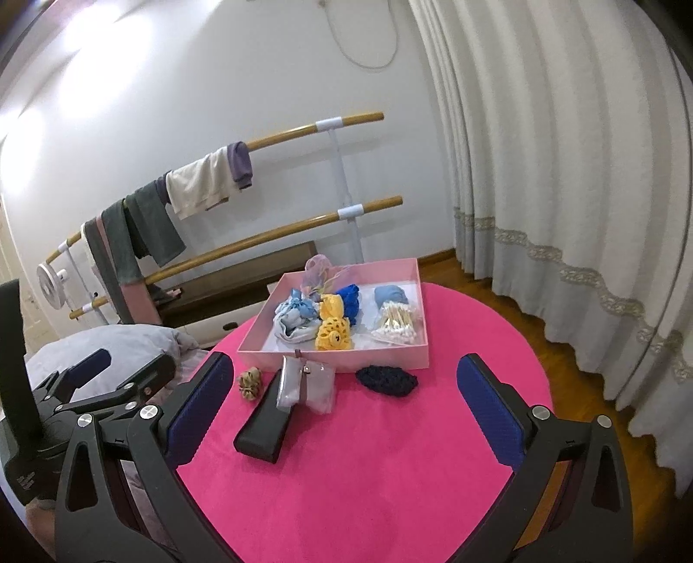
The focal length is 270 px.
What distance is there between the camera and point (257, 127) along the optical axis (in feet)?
4.343

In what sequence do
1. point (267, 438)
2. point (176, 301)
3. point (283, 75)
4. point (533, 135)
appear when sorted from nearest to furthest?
point (267, 438) < point (533, 135) < point (283, 75) < point (176, 301)

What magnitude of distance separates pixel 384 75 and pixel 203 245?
160.2cm

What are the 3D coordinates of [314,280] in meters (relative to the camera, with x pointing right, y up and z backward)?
(-0.059, -0.004, -0.535)

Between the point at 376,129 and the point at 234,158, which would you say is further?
the point at 376,129

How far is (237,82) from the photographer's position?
1.157 m

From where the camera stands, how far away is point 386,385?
312 mm

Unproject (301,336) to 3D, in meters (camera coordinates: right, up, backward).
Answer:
(-0.067, -0.092, -0.415)

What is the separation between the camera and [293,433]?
29.5cm

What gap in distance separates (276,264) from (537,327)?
1.513 m

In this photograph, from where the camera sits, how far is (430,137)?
155.2cm

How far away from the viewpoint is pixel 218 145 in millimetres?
1315

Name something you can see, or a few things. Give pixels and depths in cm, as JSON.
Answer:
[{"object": "black case", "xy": [264, 422], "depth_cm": 28.5}, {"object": "pink table", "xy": [368, 477], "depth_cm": 22.8}, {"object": "pink box", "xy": [334, 362], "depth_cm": 35.9}, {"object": "beige scrunchie", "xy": [250, 383], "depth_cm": 35.5}, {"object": "blue cloth", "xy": [351, 299], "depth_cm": 44.4}, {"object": "translucent pouch", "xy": [308, 388], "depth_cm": 31.6}]

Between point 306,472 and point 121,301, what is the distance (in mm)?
1659

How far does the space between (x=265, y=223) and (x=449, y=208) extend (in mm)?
1308

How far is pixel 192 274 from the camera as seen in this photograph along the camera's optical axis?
64.19 inches

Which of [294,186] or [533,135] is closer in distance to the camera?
[533,135]

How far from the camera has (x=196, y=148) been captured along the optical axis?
50.60 inches
